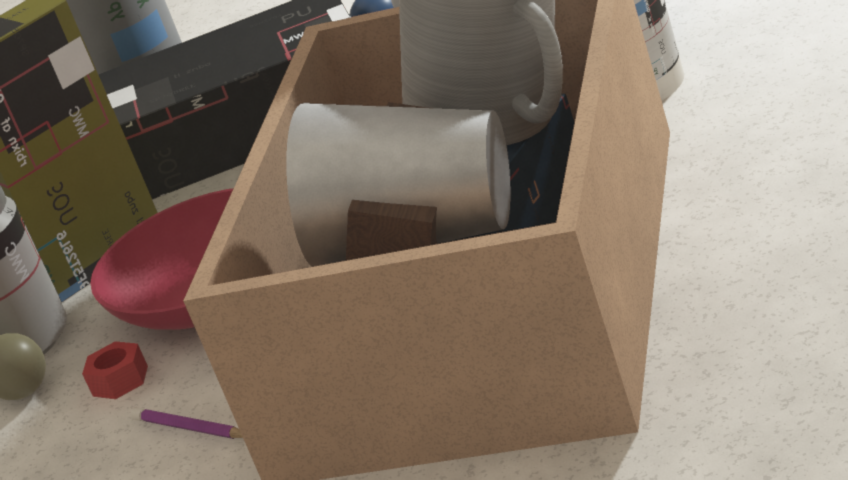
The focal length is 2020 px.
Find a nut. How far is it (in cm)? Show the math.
Position in the image: (115, 370)
Endpoints: (87, 385), (142, 355)
Size in pixels = sqrt((142 - 87)^2 + (385 - 355)^2) = 63 px
Real size ≈ 3.6 cm
Depth = focal length * real size / size in pixels = 2020 * 3.6 / 63 = 115.4 cm
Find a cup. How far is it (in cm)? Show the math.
Position in the image: (394, 170)
Endpoints: (287, 185), (509, 185)
Size in pixels = 509 - 287 = 222 px
Real size ≈ 11.9 cm
Depth = focal length * real size / size in pixels = 2020 * 11.9 / 222 = 108.3 cm
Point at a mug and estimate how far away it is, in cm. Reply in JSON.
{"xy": [483, 59], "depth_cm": 108.9}
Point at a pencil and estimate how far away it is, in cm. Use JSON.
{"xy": [185, 423], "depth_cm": 111.9}
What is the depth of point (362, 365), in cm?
100.1
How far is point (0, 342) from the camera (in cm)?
119.2
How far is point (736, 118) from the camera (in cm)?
123.5
